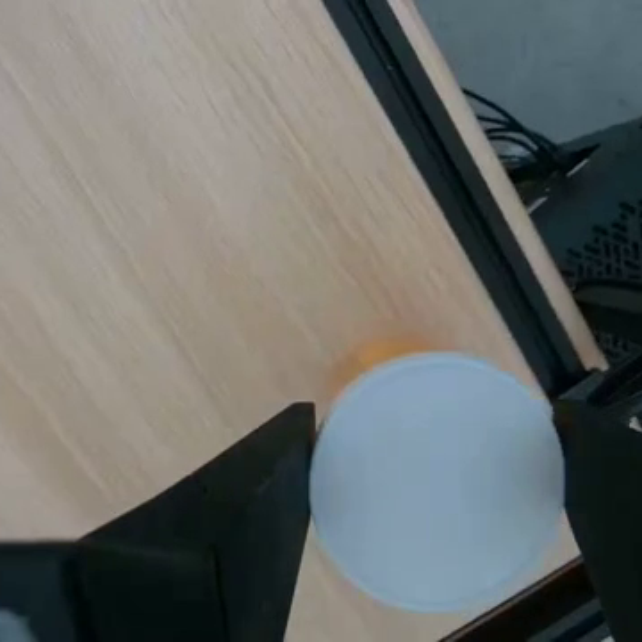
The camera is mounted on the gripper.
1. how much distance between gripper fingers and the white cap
1.3 centimetres.
